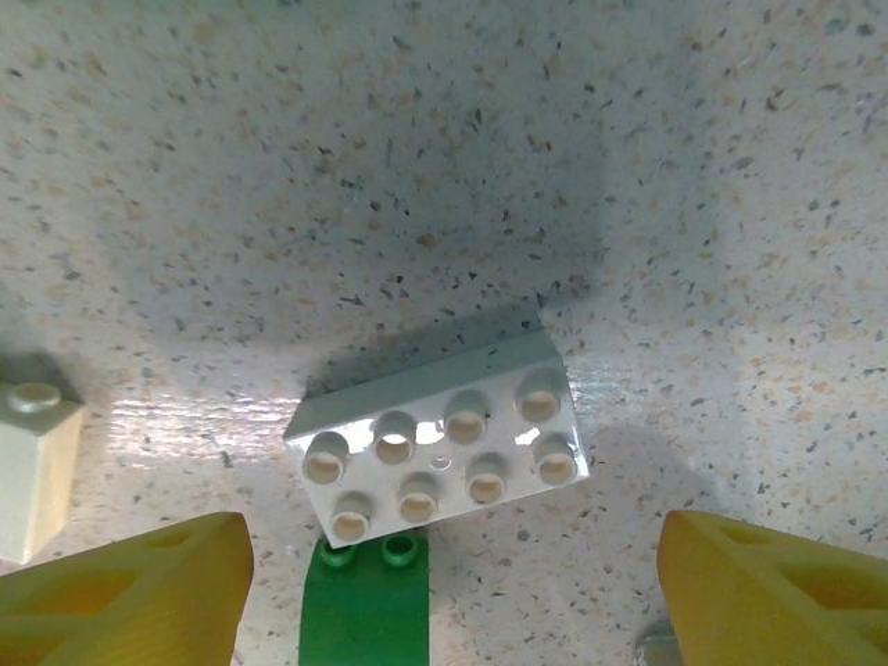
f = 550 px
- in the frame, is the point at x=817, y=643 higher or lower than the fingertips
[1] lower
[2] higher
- 1
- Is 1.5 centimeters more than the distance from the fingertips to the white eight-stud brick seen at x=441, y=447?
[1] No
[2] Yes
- 1
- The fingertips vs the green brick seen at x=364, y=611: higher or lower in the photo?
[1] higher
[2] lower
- 1
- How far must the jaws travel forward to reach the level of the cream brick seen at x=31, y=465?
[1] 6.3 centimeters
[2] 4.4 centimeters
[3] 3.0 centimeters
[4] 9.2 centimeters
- 3
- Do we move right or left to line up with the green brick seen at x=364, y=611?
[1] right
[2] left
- 2
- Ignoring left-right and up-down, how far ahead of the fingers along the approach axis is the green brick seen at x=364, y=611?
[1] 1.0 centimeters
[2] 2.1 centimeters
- 2
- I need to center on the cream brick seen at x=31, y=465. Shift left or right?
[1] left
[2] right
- 1
